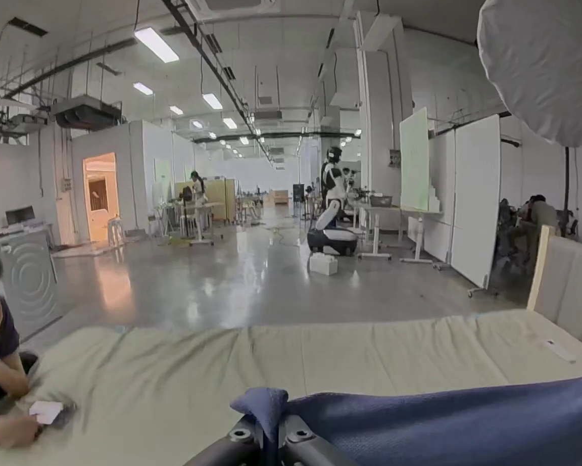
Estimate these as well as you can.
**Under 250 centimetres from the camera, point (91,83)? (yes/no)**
No.

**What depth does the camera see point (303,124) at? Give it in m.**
Point (303,124) sits about 7.200 metres away.

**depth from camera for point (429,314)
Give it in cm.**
Point (429,314) sits about 219.6 centimetres away.

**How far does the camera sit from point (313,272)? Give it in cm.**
About 339.1 centimetres from the camera.

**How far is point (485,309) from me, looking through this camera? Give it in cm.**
Roughly 225.2 centimetres from the viewpoint.

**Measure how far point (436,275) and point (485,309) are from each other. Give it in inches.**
About 38.9 inches.

